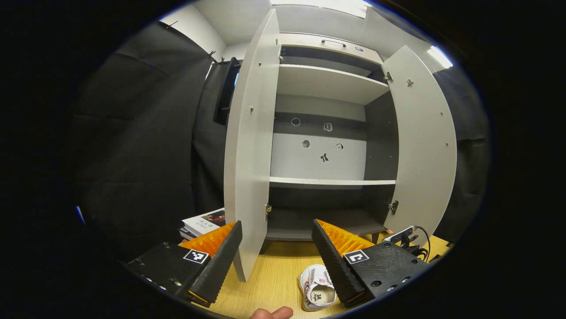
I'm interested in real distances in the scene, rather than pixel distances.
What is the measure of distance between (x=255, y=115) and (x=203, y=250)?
0.639ft

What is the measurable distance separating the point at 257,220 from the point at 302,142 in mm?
493

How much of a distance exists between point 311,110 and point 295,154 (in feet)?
0.851

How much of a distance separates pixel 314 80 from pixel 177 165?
0.810 metres

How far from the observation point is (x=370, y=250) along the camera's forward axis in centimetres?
6.5

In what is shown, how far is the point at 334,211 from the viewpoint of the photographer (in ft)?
1.894

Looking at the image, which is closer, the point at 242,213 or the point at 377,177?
the point at 242,213

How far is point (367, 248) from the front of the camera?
0.224 ft

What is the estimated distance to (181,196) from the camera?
2.049 feet

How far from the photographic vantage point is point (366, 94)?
1.621 feet

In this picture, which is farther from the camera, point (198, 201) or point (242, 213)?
point (198, 201)

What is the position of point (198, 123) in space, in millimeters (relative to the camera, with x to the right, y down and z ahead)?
(-523, -267, 753)

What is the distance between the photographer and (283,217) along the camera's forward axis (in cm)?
50.6

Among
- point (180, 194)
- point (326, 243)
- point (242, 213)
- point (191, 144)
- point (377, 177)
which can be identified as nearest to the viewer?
point (326, 243)

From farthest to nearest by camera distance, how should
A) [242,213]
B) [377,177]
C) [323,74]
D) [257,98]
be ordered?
[377,177] > [323,74] > [257,98] > [242,213]

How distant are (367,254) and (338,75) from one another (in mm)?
585

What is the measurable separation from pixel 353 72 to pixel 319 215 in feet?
2.628

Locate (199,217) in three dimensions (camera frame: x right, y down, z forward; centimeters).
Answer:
(-32.9, 25.5, 45.2)

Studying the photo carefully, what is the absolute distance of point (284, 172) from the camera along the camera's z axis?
2.217ft

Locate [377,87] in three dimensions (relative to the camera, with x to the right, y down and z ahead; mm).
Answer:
(402, -349, 415)

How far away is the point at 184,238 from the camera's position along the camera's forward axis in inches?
13.97

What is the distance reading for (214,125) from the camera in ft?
2.634

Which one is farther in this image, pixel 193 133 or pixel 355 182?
pixel 193 133
